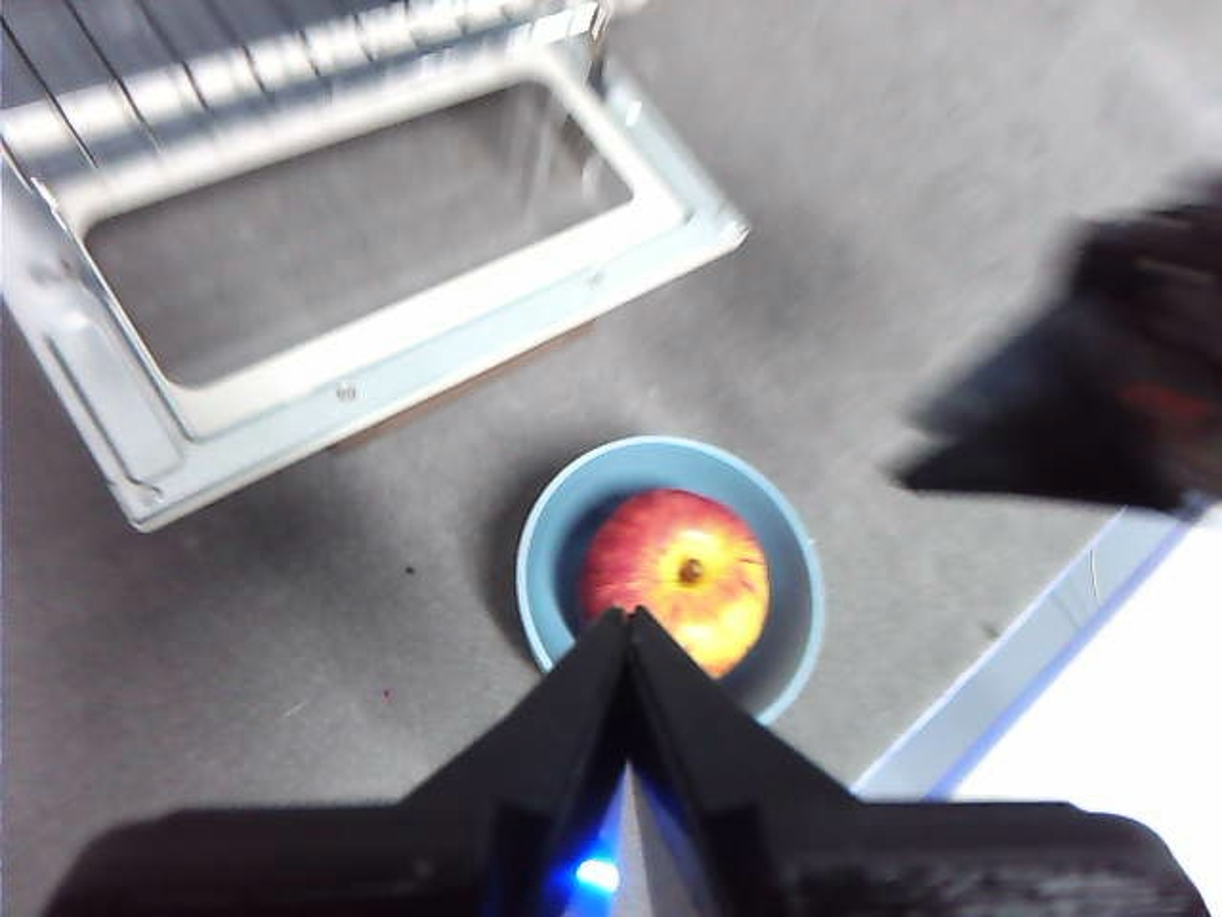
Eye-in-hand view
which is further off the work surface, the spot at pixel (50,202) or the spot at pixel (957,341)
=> The spot at pixel (50,202).
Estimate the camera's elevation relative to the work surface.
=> 35.8 centimeters.
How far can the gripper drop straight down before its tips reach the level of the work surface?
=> 23.7 centimeters.
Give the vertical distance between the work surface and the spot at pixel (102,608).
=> 0.0 centimeters.
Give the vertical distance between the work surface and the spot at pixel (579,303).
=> 4.5 centimeters.
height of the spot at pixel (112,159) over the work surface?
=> 3.9 centimeters.
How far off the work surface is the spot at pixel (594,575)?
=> 5.1 centimeters.
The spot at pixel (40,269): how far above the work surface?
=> 4.4 centimeters.
